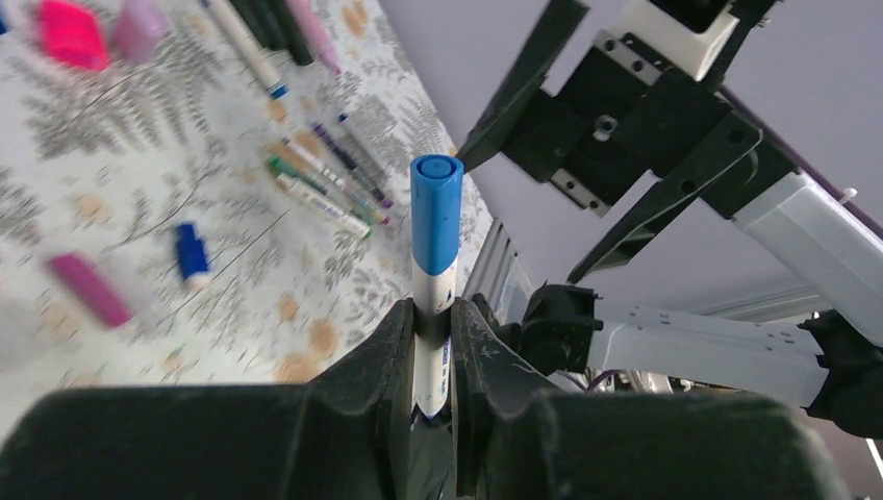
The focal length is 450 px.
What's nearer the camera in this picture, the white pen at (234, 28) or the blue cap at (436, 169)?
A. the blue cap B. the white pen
A
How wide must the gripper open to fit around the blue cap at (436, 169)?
1.2 cm.
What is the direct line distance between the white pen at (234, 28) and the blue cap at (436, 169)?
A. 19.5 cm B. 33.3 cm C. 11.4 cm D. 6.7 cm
B
